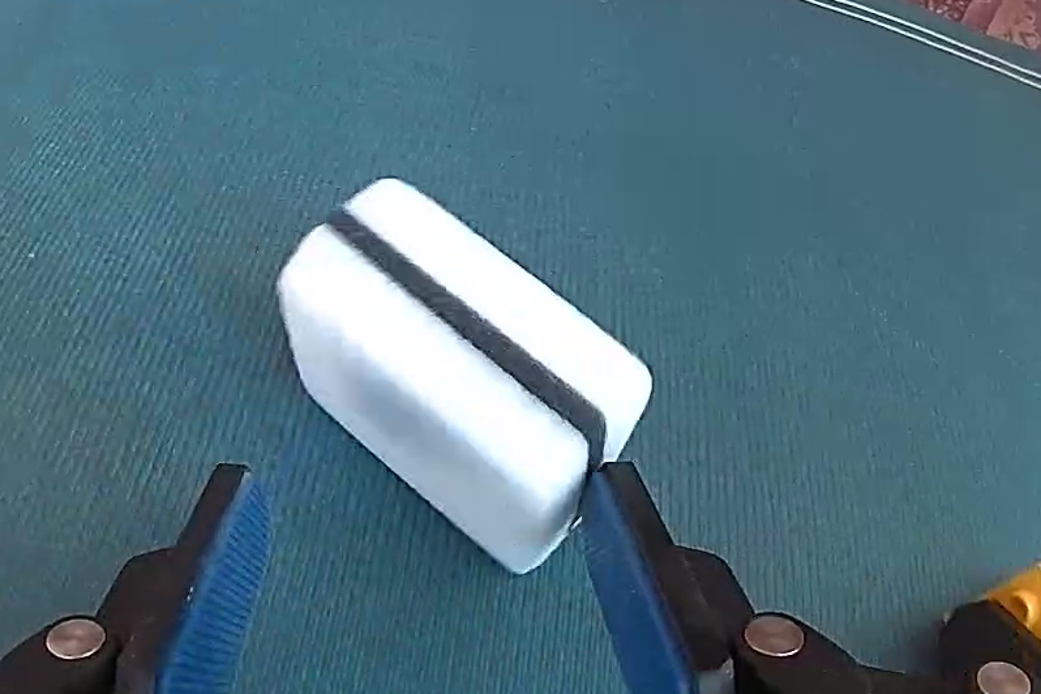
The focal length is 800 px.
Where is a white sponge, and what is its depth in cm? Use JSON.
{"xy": [422, 335], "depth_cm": 12.2}
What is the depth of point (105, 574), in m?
0.132
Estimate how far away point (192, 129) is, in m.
0.211
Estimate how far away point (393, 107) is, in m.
0.229
